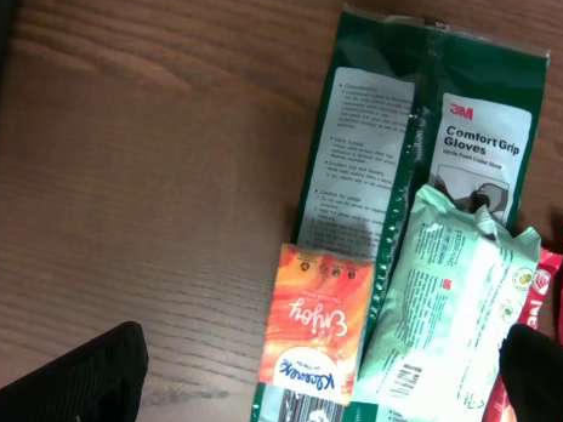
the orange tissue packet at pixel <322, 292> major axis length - 7.4 cm
